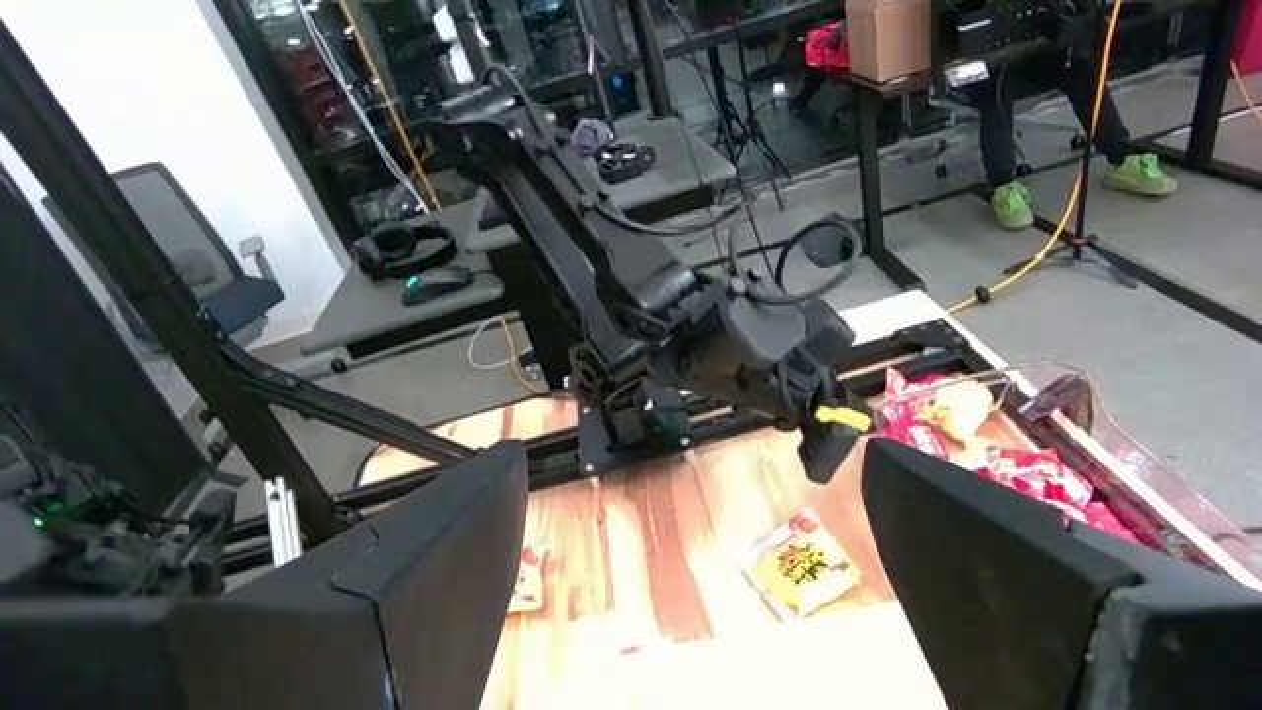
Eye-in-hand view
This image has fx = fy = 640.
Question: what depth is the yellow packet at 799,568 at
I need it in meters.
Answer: Estimated at 0.538 meters.

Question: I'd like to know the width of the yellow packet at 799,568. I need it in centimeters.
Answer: Around 8.0 centimeters across.

